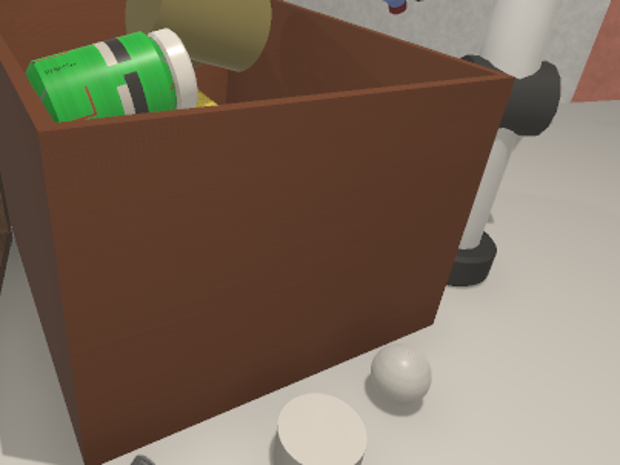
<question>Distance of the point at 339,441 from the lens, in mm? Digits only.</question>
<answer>322</answer>
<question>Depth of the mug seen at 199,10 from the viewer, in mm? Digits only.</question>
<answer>438</answer>
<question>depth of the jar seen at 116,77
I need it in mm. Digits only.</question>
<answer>295</answer>
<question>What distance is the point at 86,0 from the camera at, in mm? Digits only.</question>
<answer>519</answer>
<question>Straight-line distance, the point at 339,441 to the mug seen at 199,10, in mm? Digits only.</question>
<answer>361</answer>
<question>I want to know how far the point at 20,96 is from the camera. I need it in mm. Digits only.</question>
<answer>221</answer>
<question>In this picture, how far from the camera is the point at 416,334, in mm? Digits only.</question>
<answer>457</answer>
